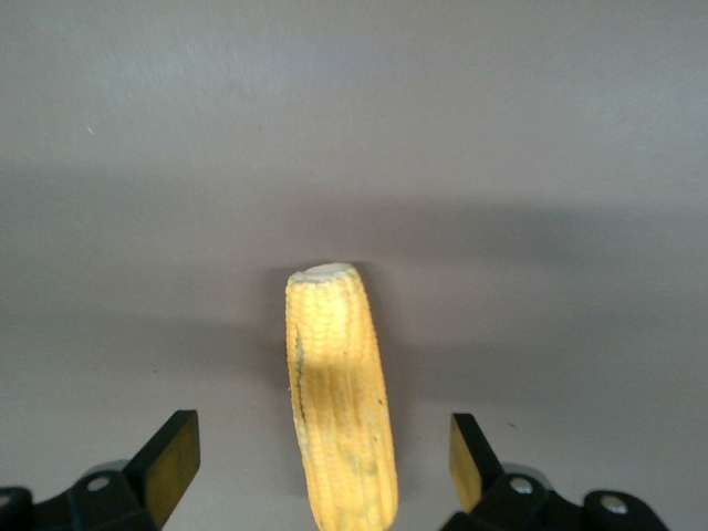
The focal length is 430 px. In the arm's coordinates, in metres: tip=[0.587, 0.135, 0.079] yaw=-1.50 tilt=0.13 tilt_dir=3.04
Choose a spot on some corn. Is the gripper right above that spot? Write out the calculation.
Corn: pixel (337, 387)
Where the gripper would land: (334, 374)
Gap right in the picture ≈ 0.001 m
Gap up in the picture ≈ -0.007 m
Picture right, in the arm's axes = (cos(yaw), sin(yaw)) = (cos(-1.50), sin(-1.50)) = (0.071, -0.997)
Picture up, in the arm's axes = (-sin(yaw), cos(yaw)) = (0.997, 0.071)
Move = gap right × picture right + gap up × picture up = 0.001 × (0.071, -0.997) + (-0.007) × (0.997, 0.071) = (-0.007, -0.001) m
Target = tip + move = (0.587, 0.135) + (-0.007, -0.001) = (0.580, 0.134) m
Length of the move = √((-0.007)² + (-0.001)²) = 0.007 m
Lined up (within 0.02 m)? 0.007 < 0.02, so yes
